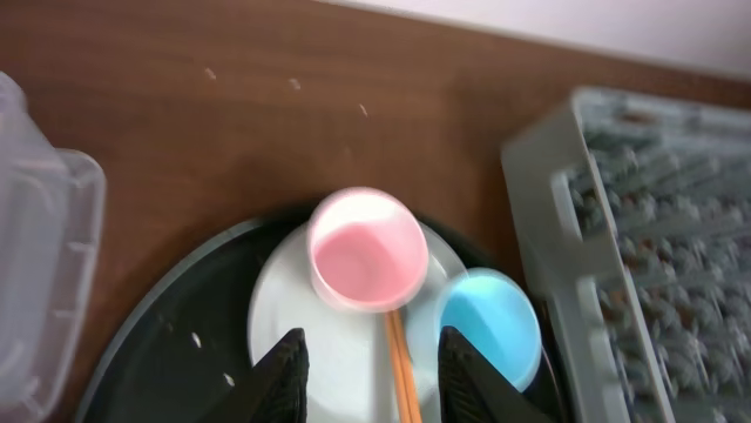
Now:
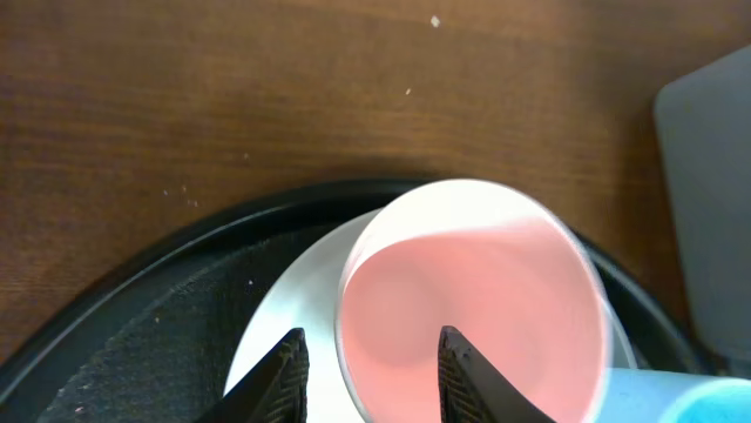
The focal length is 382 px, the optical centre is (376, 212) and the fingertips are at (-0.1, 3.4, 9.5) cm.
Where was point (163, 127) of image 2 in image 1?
[208, 178]
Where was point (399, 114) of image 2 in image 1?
[343, 165]
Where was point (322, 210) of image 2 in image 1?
[299, 216]
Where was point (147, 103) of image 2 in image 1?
[198, 165]
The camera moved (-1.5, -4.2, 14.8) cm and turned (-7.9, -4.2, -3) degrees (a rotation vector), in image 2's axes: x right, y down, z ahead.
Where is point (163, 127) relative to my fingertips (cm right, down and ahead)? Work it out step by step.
Same point in image 1: (208, 178)
Lens distortion: small
With the camera's turn undone = (208, 178) rotated by (7.9, 4.2, 3) degrees = (240, 118)
Disparity in x = 240 - 163 = 77 px
Pixels from centre = 240 - 376 = -136 px
Depth = (focal length · move right - pixels from centre · move ahead) / disparity = (382 · (-1.5) - (-136) · 14.8) / 77 = (-573 - (-2012.8)) / 77 = 1439.8 / 77 = 18.7 cm
Right of the camera = (x - centre x) · depth / focal length = (163 - 376) · 18.7 / 382 = -10.4 cm
Down from the camera = (y - centre y) · depth / focal length = (127 - 212) · 18.7 / 382 = -4.2 cm
Offset = (right, down, depth) - fingertips = (-10.4, -4.2, 18.7) - (-0.1, 3.4, 9.5) = (-10.3, -7.6, 9.2) cm
If I closed now, would that point be between the fingertips? no
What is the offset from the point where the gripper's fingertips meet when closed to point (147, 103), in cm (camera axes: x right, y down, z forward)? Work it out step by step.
Same point in image 1: (198, 165)
Lens distortion: small
With the camera's turn undone = (198, 165) rotated by (7.9, 4.2, 3) degrees = (231, 104)
Disparity in x = 231 - 147 = 84 px
Pixels from centre = 231 - 376 = -145 px
Depth = (focal length · move right - pixels from centre · move ahead) / disparity = (382 · (-1.5) - (-145) · 14.8) / 84 = (-573 - (-2146)) / 84 = 1573 / 84 = 18.7 cm
Right of the camera = (x - centre x) · depth / focal length = (147 - 376) · 18.7 / 382 = -11.2 cm
Down from the camera = (y - centre y) · depth / focal length = (103 - 212) · 18.7 / 382 = -5.3 cm
Offset = (right, down, depth) - fingertips = (-11.2, -5.3, 18.7) - (-0.1, 3.4, 9.5) = (-11.1, -8.7, 9.2) cm
If I closed now, would that point be between the fingertips? no
